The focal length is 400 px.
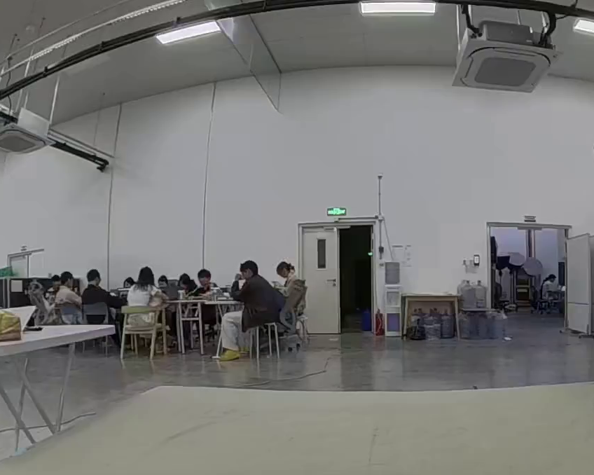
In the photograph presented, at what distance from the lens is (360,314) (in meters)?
7.510

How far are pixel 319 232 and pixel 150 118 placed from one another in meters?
4.737

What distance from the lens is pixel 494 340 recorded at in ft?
18.794

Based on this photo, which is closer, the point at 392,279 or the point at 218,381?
the point at 218,381

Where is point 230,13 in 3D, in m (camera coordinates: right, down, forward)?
(-0.820, -2.398, 3.932)

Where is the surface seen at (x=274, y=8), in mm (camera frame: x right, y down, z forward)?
(-346, -2393, 3820)

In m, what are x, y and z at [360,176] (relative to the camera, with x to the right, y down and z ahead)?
(1.171, -1.187, 7.555)

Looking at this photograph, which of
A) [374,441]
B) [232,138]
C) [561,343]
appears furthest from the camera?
[232,138]

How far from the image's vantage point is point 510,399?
100.4 cm

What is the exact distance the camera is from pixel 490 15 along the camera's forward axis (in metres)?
5.415

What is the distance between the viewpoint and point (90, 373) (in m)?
4.201

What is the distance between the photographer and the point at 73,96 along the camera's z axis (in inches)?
322.89

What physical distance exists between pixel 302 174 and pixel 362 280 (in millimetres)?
2358

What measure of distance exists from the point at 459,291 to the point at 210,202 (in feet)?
16.896

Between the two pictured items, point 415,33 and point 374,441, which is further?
point 415,33

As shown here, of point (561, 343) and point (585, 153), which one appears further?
point (585, 153)

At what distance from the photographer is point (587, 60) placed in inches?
240.12

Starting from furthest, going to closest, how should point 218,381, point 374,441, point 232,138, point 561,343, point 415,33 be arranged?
1. point 232,138
2. point 415,33
3. point 561,343
4. point 218,381
5. point 374,441

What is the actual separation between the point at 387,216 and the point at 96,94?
7.081 m

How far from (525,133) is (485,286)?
10.800 ft

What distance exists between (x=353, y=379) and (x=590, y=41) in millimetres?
7218

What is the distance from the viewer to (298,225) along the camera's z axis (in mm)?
7682

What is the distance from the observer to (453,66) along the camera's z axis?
7.430 metres
